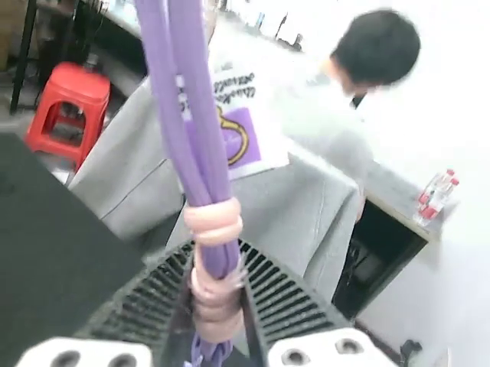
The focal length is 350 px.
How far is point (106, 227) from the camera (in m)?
0.541
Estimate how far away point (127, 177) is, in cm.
67.1
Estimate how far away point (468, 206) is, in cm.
175.6
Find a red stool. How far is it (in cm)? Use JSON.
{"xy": [86, 89], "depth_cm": 171.4}
